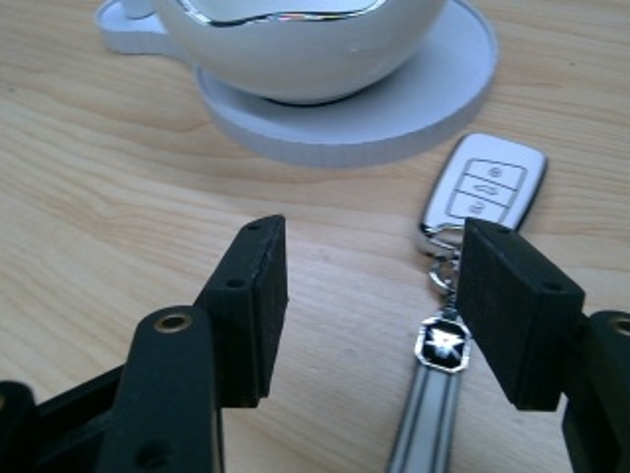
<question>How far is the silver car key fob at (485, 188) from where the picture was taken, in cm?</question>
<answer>Approximately 16.7 cm</answer>
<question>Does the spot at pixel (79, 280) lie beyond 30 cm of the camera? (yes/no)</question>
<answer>No</answer>
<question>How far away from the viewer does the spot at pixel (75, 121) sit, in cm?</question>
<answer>Approximately 24.8 cm</answer>
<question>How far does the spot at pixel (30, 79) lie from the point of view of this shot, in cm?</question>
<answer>Approximately 27.8 cm</answer>
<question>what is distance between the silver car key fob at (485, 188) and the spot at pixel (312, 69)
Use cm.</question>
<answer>Approximately 8.3 cm</answer>
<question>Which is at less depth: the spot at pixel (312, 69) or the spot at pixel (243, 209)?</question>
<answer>The spot at pixel (312, 69)</answer>
